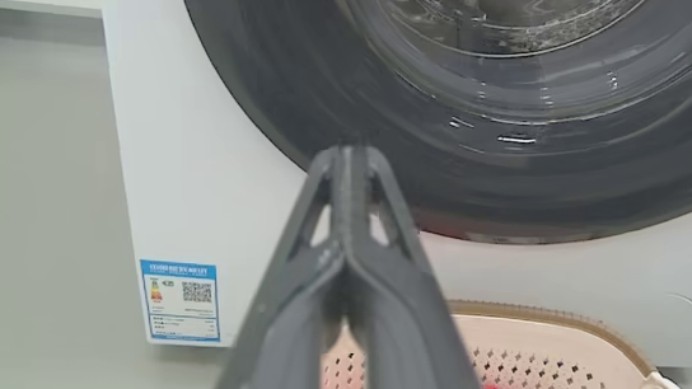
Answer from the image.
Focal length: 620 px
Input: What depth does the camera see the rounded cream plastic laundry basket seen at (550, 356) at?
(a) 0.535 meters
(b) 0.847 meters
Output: (a)
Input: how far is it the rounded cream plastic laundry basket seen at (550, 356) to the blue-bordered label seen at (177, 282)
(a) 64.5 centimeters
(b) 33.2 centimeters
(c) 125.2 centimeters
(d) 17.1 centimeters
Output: (b)
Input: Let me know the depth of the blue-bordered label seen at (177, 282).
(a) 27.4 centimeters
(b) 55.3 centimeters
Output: (b)
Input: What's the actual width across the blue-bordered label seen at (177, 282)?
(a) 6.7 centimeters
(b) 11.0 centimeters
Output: (a)
